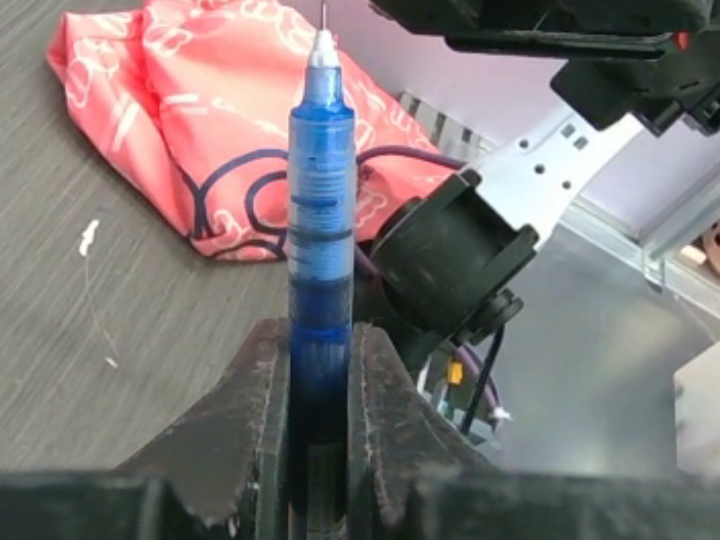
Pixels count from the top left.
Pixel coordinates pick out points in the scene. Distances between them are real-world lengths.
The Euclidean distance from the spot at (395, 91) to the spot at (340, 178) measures 694mm.
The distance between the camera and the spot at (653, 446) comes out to 642mm.
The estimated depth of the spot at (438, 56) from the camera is 751mm.
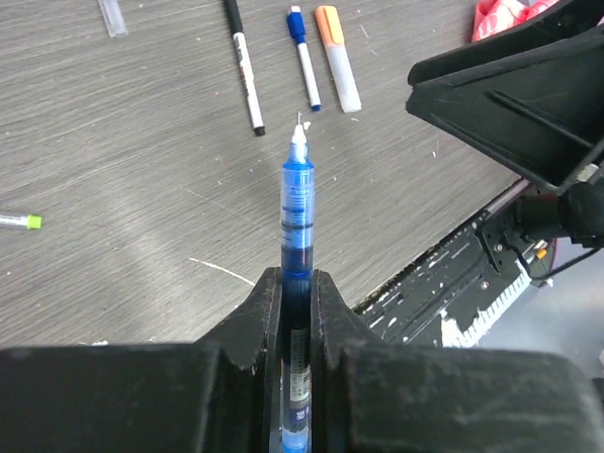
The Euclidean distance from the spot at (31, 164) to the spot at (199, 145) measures 131mm.
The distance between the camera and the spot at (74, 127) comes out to 310mm.
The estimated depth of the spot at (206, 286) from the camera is 346mm.
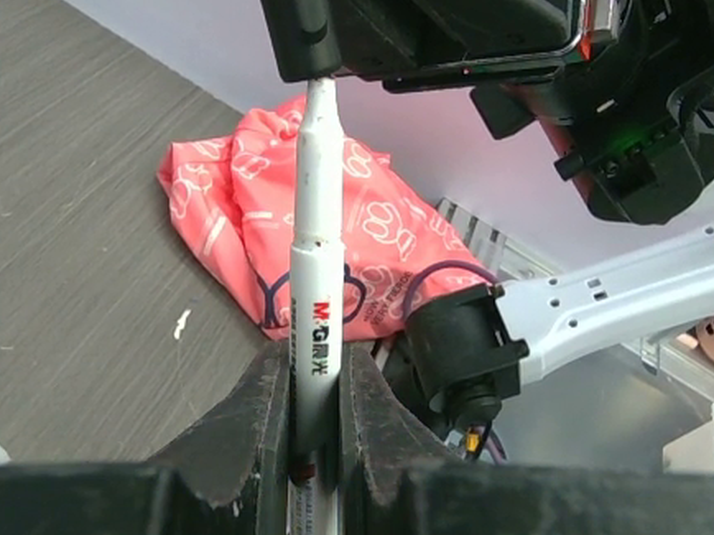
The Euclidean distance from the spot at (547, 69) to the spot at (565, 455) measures 523mm.
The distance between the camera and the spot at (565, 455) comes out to 611mm.
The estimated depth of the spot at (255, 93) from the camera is 757mm.
